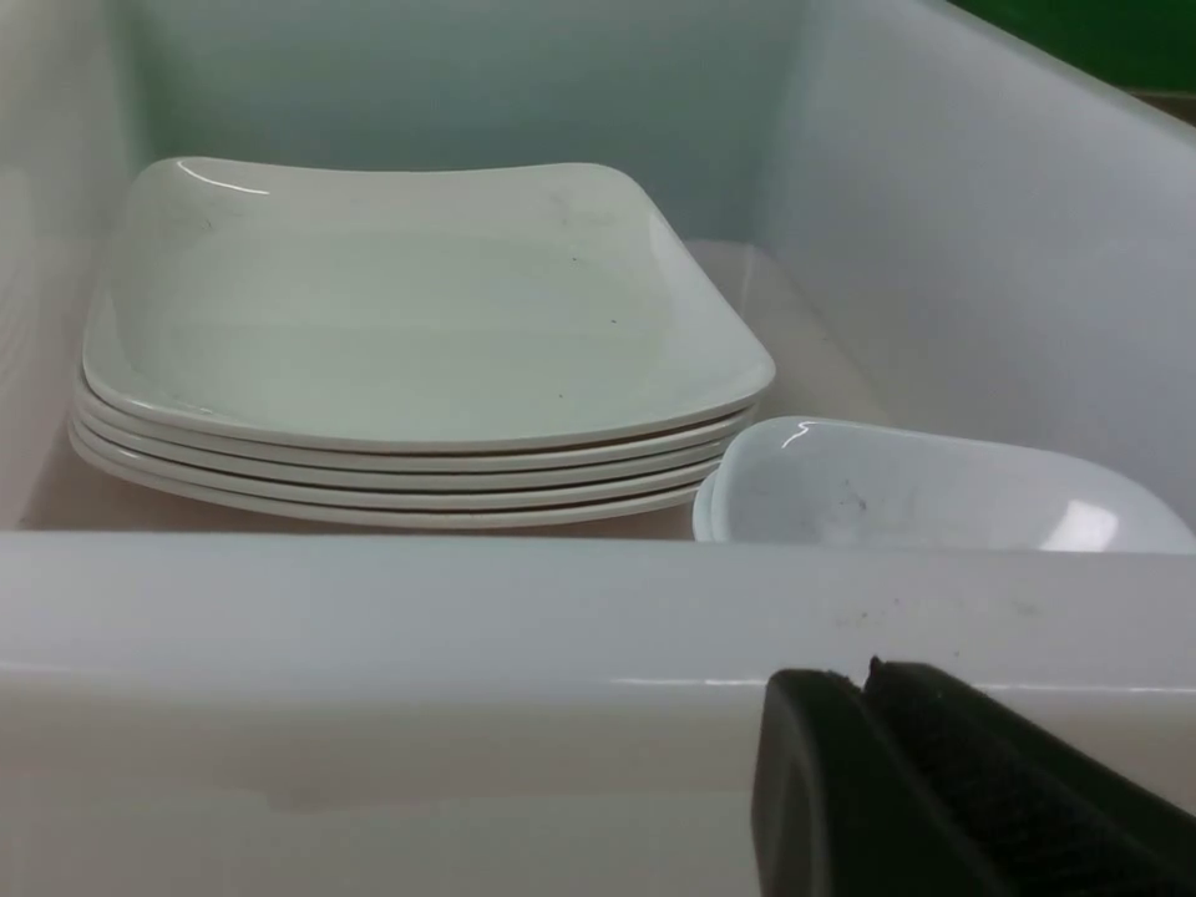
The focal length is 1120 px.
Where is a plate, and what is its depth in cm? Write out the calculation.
Location: (432, 313)
Opposite edges: (94, 302), (733, 312)
Size in pixels = sqrt((733 - 94)^2 + (312 - 302)^2) = 639 px
True size ≈ 23.4 cm
Depth = focal length * true size / size in pixels = 1120 * 23.4 / 639 = 41.0 cm
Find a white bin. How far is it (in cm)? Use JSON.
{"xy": [199, 705], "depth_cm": 14.4}
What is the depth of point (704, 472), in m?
0.360
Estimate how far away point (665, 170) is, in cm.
60.6
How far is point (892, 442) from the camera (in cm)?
31.3
